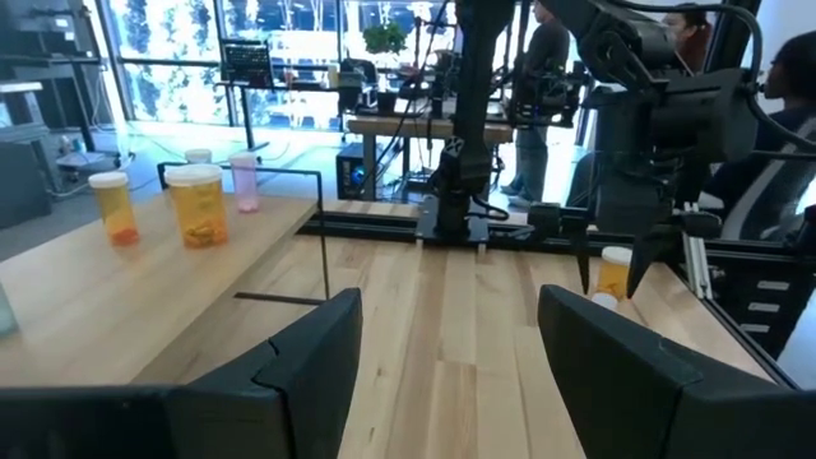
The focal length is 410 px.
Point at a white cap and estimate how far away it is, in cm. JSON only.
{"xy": [196, 174], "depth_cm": 35.0}
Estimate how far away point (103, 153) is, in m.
3.666
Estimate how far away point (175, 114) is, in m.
4.213
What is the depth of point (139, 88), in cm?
412.8
